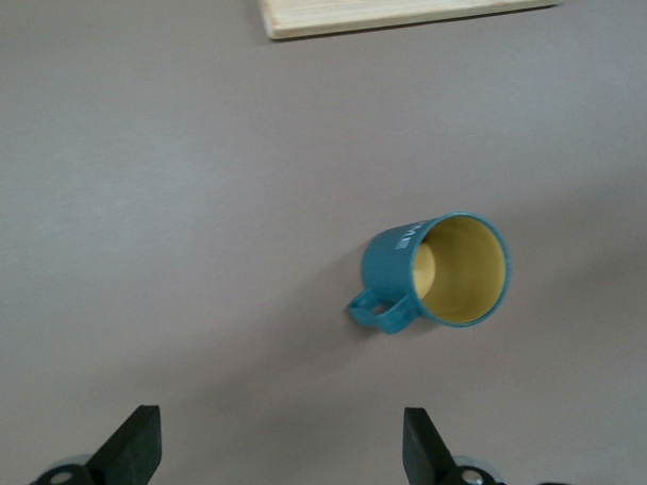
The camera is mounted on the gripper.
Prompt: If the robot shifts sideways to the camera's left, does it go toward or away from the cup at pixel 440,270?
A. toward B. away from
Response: B. away from

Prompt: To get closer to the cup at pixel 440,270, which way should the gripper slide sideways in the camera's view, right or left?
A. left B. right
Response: B. right

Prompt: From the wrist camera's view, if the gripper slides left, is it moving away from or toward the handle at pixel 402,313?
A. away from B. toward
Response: A. away from

